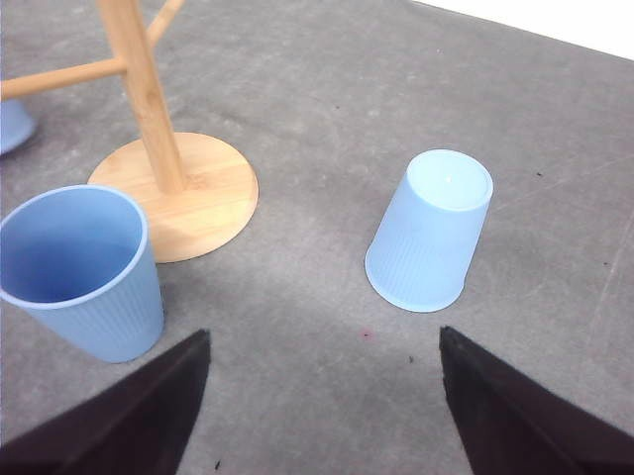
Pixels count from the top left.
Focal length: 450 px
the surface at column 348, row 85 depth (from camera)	529 mm
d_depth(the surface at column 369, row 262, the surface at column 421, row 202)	82 mm
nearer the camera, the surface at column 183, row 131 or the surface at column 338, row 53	the surface at column 183, row 131
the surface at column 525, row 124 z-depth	507 mm
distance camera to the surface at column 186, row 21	588 mm
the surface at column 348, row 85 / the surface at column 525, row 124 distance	206 mm
